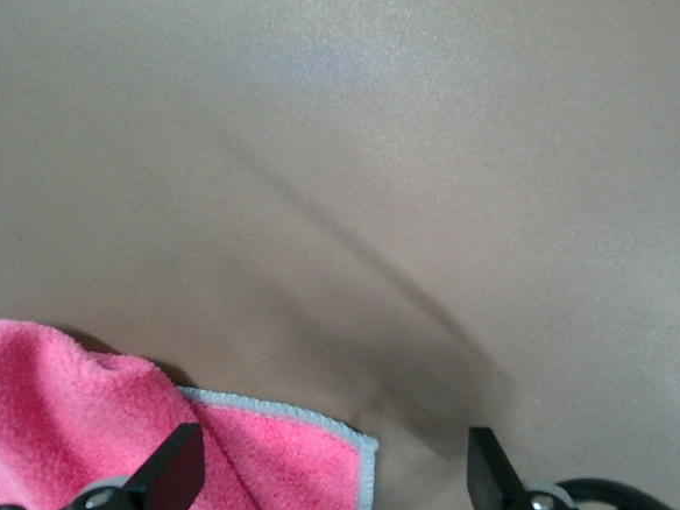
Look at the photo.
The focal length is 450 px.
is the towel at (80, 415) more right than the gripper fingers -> No
